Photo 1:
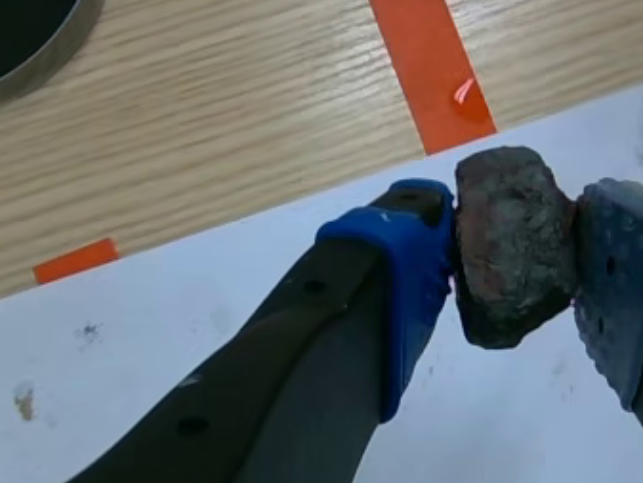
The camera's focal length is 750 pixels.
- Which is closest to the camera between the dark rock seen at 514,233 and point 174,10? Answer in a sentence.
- Between point 174,10 and the dark rock seen at 514,233, the nearer to the camera turns out to be the dark rock seen at 514,233.
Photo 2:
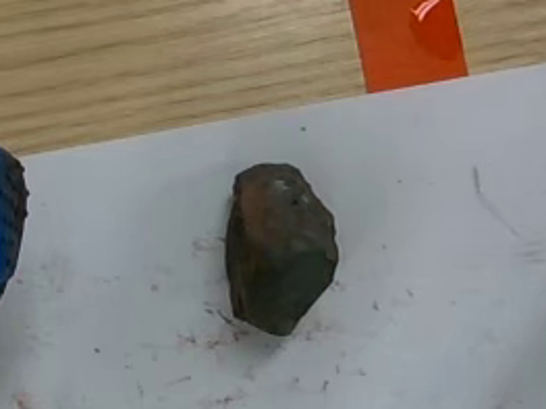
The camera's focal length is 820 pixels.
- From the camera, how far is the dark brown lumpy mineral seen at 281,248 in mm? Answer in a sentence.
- The z-distance from the camera to the dark brown lumpy mineral seen at 281,248 is 128 millimeters.
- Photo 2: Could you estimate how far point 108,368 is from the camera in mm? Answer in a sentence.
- From the lens, point 108,368 is about 147 millimeters away.
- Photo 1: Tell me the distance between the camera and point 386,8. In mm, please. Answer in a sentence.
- Measured from the camera, point 386,8 is 199 millimeters away.
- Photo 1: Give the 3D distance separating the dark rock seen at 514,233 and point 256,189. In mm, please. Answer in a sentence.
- From the dark rock seen at 514,233 to point 256,189 it is 79 millimeters.
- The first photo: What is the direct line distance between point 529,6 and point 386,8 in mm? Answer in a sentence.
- Measured point to point, point 529,6 and point 386,8 are 39 millimeters apart.
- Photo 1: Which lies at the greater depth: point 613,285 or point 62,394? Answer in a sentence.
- Looking at point 613,285 and point 62,394, the one further back is point 62,394.
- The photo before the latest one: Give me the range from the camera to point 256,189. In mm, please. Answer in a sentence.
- The distance from the camera to point 256,189 comes out to 192 millimeters.
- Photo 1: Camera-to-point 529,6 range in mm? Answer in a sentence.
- Measured from the camera, point 529,6 is 197 millimeters away.
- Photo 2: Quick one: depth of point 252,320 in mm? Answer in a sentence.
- Measured from the camera, point 252,320 is 139 millimeters away.
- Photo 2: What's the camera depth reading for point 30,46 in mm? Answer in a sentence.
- From where the picture was taken, point 30,46 is about 148 millimeters away.
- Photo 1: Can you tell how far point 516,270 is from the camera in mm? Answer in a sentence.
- The camera is separated from point 516,270 by 132 millimeters.
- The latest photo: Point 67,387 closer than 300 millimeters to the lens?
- Yes
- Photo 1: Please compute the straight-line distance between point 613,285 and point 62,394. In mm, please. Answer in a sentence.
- The direct distance between point 613,285 and point 62,394 works out to 129 millimeters.
